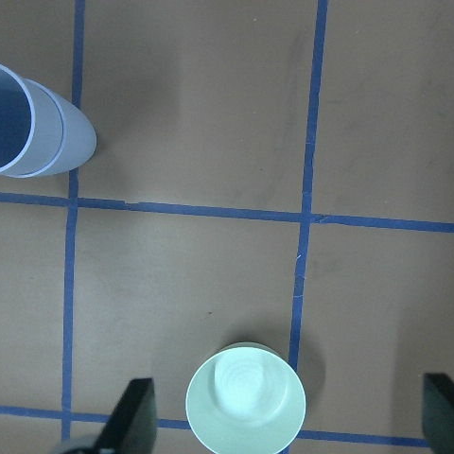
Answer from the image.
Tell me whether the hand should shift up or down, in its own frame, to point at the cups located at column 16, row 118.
Go up.
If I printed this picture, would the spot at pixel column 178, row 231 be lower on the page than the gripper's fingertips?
No.
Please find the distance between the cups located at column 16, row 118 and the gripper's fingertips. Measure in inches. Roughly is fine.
14 in in a straight line.
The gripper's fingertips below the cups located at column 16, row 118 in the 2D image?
Yes.
